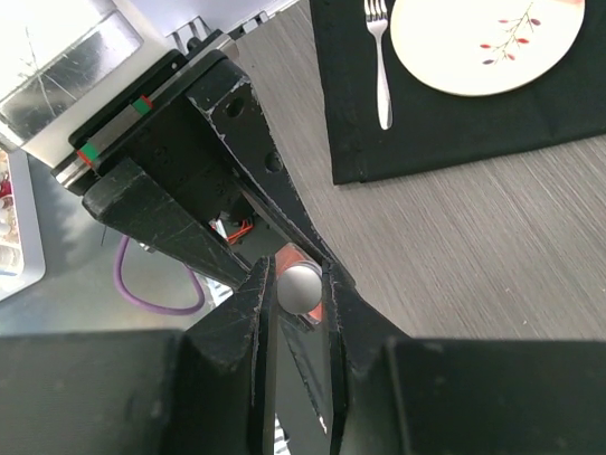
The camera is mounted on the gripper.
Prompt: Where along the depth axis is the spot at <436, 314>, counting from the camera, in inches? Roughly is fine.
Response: About 18 inches.

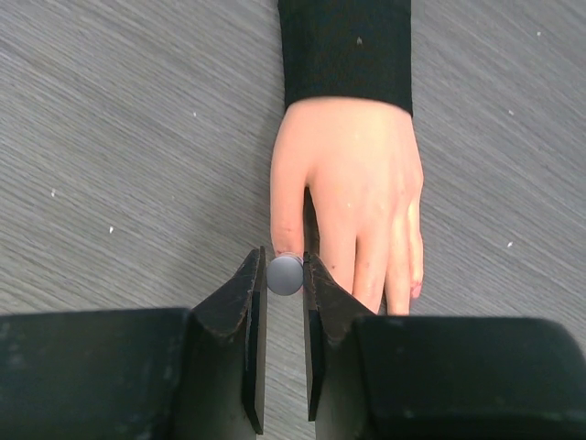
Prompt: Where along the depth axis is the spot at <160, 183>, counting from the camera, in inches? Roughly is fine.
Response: About 8 inches.

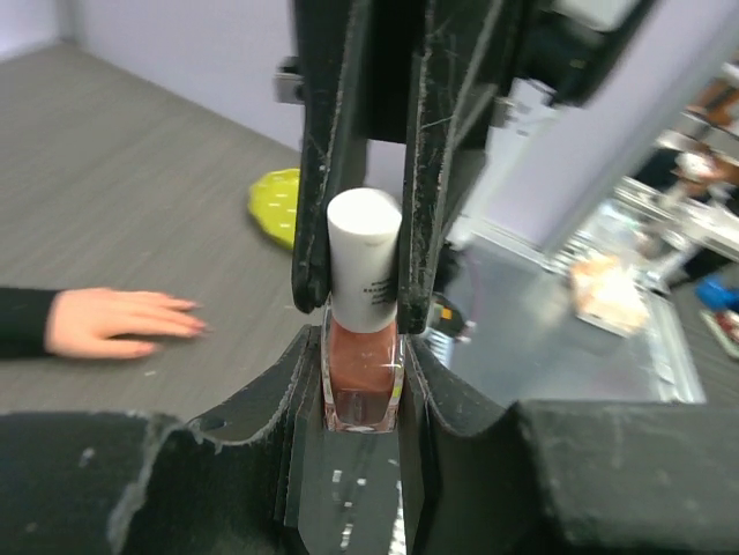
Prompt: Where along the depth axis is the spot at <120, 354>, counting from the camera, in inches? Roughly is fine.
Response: About 18 inches.

